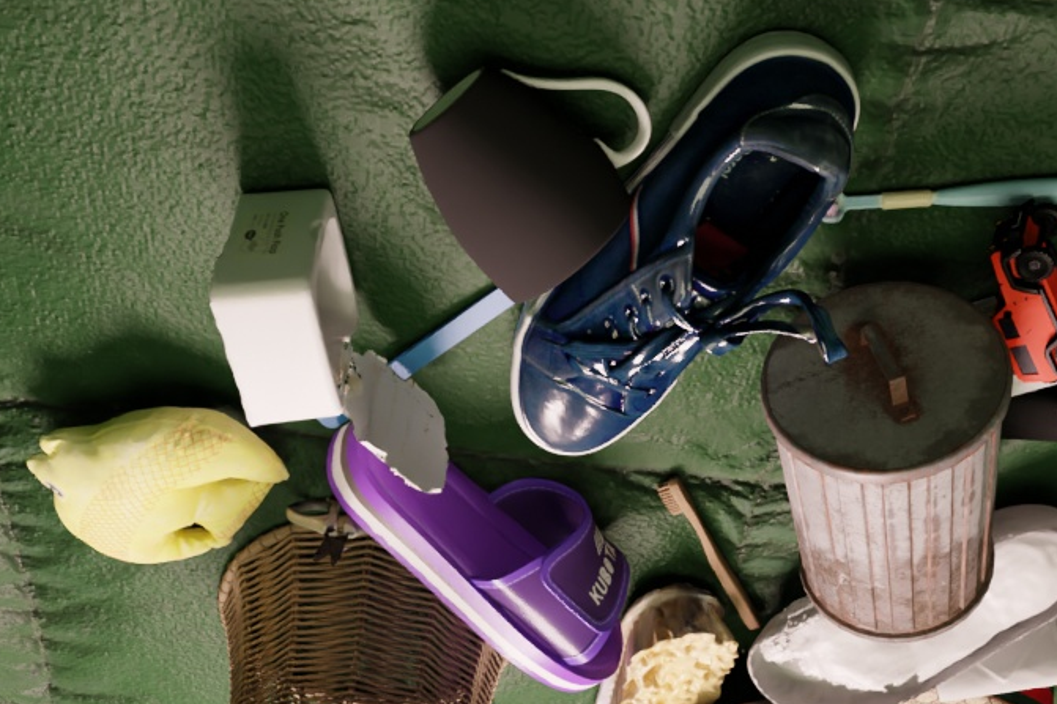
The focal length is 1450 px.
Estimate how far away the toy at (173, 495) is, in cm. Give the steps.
Opposite edges: (57, 515), (282, 460)
Physical span across the line of sight ≈ 15.1 cm
Apparent span = √((282 - 57)² + (515 - 460)²) = 232 px
Depth = focal length · physical span / apparent span = 1450 · 15.1 / 232 = 94.4 cm
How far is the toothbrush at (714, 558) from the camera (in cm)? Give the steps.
Opposite edges: (664, 480), (754, 631)
Physical span across the line of sight ≈ 12.3 cm
Apparent span = √((754 - 664)² + (631 - 480)²) = 176 px
Depth = focal length · physical span / apparent span = 1450 · 12.3 / 176 = 101.3 cm
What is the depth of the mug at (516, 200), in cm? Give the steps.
Opposite edges: (460, 247), (634, 91)
Physical span across the line of sight ≈ 12.0 cm
Apparent span = √((634 - 460)² + (247 - 91)²) = 234 px
Depth = focal length · physical span / apparent span = 1450 · 12.0 / 234 = 74.4 cm
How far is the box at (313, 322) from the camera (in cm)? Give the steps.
Opposite edges: (270, 192), (423, 492)
Physical span across the line of sight ≈ 19.1 cm
Apparent span = √((423 - 270)² + (492 - 192)²) = 337 px
Depth = focal length · physical span / apparent span = 1450 · 19.1 / 337 = 82.2 cm
